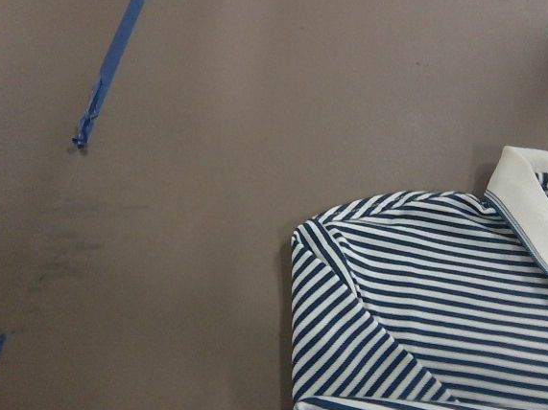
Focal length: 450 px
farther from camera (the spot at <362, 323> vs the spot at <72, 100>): The spot at <72, 100>.
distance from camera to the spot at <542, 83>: 34.6 cm.
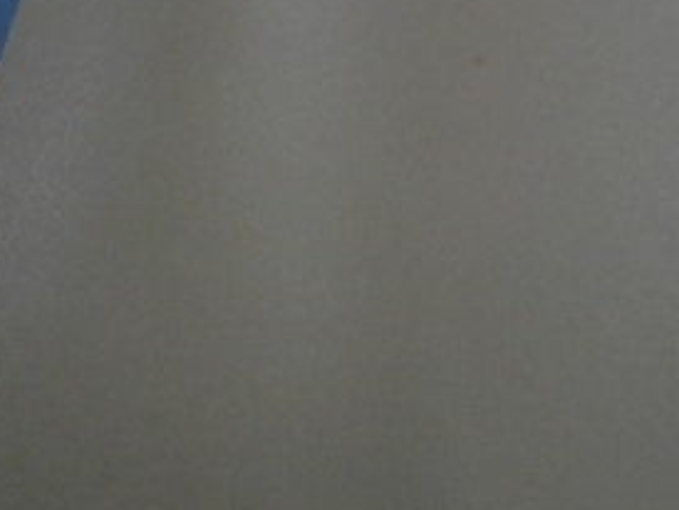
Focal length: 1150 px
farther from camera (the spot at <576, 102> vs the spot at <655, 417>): The spot at <576, 102>.
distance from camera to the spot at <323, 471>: 24.0 cm.
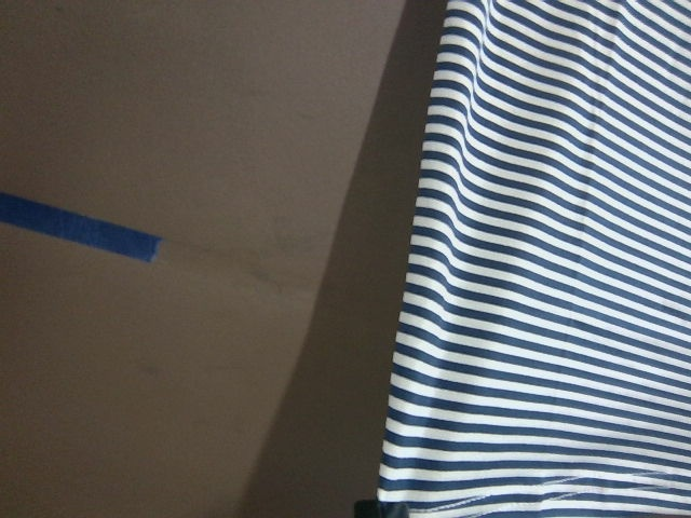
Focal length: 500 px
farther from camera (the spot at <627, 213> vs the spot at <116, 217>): The spot at <627, 213>.
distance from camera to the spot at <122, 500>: 19.0 cm.
